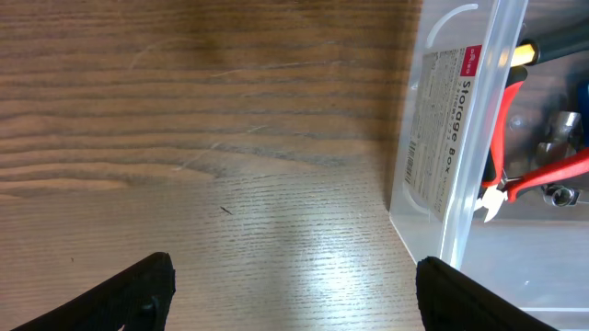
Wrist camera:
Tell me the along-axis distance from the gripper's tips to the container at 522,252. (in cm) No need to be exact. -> Close to 12 centimetres.
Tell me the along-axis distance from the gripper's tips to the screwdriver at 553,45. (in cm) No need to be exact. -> Close to 13 centimetres.
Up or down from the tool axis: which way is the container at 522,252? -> To aim directly at the container at 522,252, the end effector must shift, in its own frame, down.
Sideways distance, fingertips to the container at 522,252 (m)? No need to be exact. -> Approximately 0.19 metres right.
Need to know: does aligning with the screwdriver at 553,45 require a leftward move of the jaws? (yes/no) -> no
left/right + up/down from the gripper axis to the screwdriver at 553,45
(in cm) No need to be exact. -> Move the gripper 16 centimetres right and 6 centimetres up.
